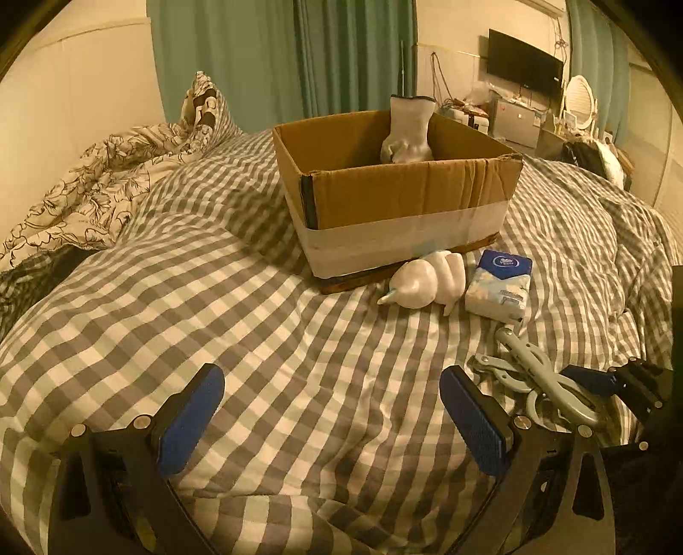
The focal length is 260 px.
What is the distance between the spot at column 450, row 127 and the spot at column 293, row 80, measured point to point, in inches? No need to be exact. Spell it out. seventy-five inches
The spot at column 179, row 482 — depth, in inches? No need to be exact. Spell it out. three inches
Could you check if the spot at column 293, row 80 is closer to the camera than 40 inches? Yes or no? no
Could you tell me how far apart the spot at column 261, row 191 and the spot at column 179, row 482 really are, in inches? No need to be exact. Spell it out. thirteen inches
